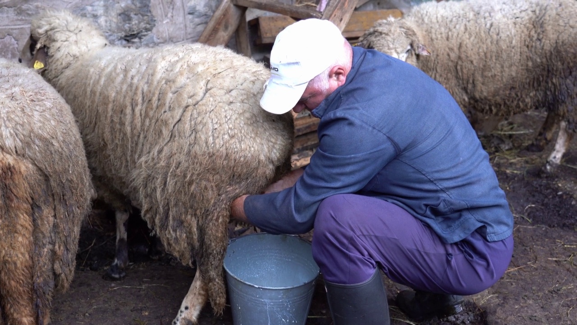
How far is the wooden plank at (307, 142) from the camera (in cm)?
515.2
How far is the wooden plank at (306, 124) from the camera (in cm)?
504.7
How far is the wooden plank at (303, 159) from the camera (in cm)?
482.4
